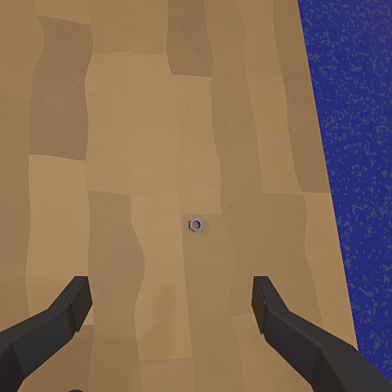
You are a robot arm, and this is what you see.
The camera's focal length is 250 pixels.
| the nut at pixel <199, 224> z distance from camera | 197 millimeters |
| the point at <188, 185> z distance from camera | 203 millimeters |
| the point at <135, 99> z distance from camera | 205 millimeters |
